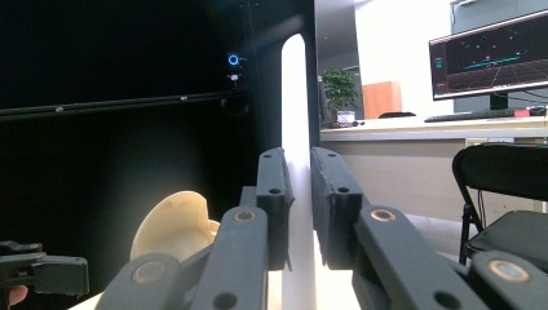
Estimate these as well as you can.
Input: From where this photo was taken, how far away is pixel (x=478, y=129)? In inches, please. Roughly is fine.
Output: 49 inches
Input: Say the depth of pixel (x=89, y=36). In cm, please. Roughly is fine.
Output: 131 centimetres
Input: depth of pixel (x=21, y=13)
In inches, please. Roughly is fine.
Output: 45 inches
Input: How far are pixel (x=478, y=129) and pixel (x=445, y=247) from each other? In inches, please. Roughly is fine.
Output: 23 inches
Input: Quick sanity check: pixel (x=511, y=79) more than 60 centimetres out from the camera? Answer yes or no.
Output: yes
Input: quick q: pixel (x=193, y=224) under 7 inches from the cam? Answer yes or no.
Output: no
